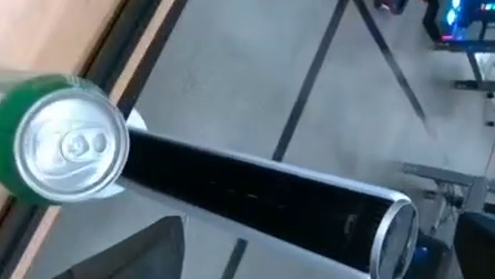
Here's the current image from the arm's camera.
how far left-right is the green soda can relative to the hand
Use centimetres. left 12.0 cm
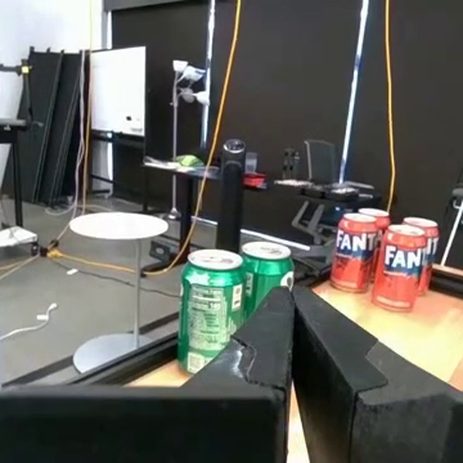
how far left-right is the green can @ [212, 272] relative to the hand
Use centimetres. left 4.1 cm
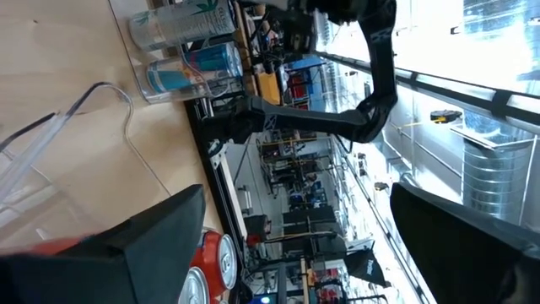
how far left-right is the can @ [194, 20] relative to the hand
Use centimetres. left 10.8 cm
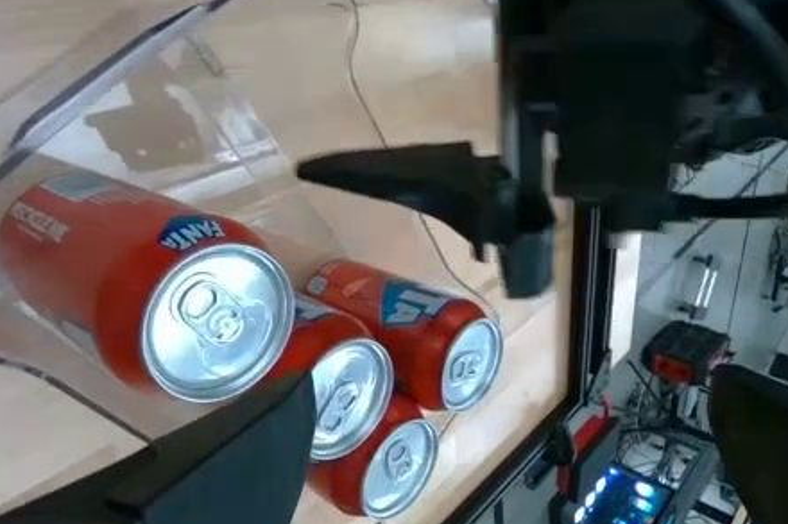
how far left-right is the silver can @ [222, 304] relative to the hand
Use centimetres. left 9.2 cm
